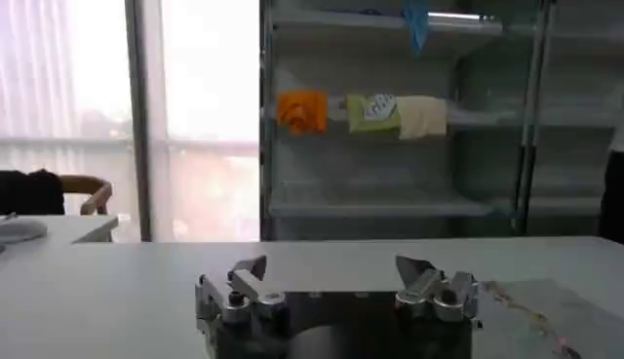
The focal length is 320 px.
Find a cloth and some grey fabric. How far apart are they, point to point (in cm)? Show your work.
Cloth: at (302, 104), depth ≈ 115.6 cm
Grey fabric: at (510, 338), depth ≈ 38.2 cm
Difference across the image ≈ 54.2 cm
Depth difference = 115.6 - 38.2 = 77.4 cm
Total distance = √(difference across the image² + depth difference²) = √(54.2² + 77.4²) = 94.5 cm
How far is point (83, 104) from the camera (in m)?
1.72
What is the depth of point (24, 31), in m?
1.65
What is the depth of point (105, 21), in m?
1.66
